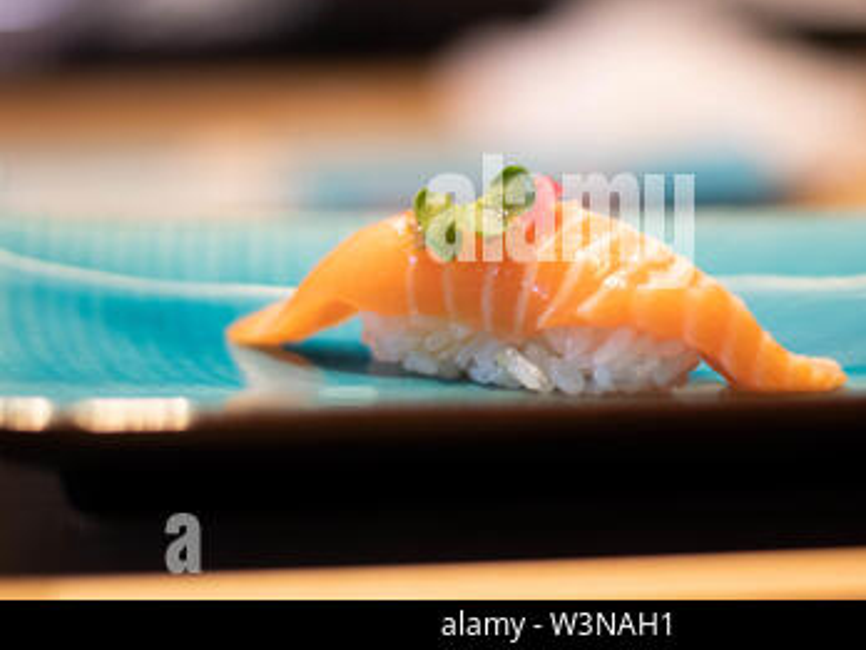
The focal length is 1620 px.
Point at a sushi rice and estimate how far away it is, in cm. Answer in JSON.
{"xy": [531, 357], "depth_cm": 22.7}
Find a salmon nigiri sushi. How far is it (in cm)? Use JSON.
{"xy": [533, 302], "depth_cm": 22.9}
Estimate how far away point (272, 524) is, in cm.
20.3
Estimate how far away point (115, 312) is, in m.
0.249
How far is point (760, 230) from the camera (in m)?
0.281
